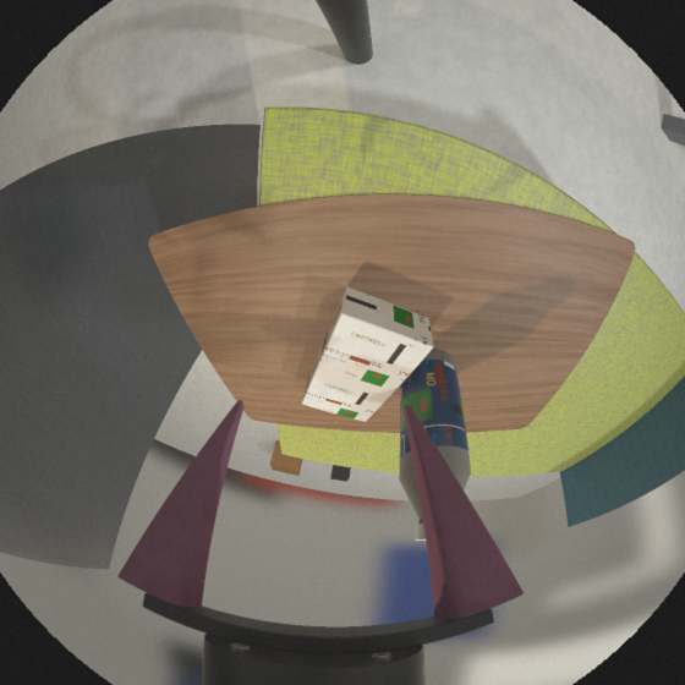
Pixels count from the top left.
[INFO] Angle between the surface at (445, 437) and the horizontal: 90°
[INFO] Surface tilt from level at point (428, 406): 90°
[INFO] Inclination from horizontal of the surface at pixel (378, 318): 90°
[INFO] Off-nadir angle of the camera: 45°
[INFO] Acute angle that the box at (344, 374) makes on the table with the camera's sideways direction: 71°
